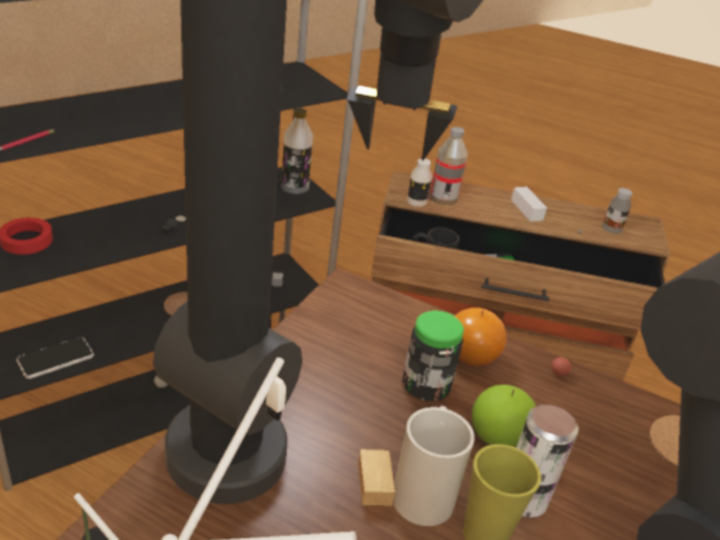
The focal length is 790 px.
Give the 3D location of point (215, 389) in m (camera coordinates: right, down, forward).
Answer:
(-0.145, 0.120, 0.779)

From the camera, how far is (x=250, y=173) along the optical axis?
0.662m

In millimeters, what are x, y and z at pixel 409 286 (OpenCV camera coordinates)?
(122, 41, 1989)

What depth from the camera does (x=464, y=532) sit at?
34.21 inches

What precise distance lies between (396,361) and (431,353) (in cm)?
12.0

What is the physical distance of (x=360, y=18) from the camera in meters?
1.659

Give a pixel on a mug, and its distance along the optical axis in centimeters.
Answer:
(429, 473), 83.0 centimeters

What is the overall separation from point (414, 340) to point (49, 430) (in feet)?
4.287

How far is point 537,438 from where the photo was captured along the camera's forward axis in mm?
839

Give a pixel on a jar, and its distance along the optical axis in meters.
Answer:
(433,355), 0.990 meters

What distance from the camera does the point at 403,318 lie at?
118.0 centimetres

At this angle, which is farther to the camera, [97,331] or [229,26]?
[97,331]

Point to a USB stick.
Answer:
(275,398)

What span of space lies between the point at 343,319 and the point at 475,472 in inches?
15.79

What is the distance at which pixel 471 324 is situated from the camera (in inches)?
42.20

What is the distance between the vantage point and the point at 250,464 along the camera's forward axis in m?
0.873

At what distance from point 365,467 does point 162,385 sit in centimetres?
130.5

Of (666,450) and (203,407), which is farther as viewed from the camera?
(666,450)

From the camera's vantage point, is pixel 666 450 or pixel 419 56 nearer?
pixel 419 56

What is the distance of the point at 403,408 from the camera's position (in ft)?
3.363
